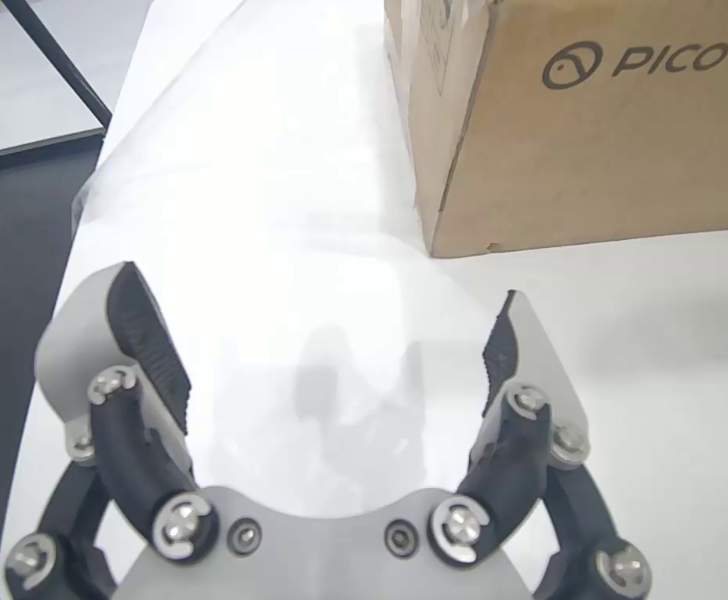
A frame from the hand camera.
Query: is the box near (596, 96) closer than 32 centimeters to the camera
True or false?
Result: True
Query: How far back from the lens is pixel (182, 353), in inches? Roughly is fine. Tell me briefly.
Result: Pixel (182, 353) appears at a camera distance of 9 inches.
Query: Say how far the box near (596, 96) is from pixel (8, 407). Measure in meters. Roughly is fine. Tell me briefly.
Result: The estimated distance from pixel (8, 407) to the box near (596, 96) is 0.66 meters.
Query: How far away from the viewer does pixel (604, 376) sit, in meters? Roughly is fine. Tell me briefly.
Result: Pixel (604, 376) appears at a camera distance of 0.22 meters.
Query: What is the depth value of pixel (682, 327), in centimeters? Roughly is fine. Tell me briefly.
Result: The estimated depth of pixel (682, 327) from the camera is 23 centimeters.
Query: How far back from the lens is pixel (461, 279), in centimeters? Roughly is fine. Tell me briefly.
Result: From where the picture was taken, pixel (461, 279) is about 25 centimeters away.
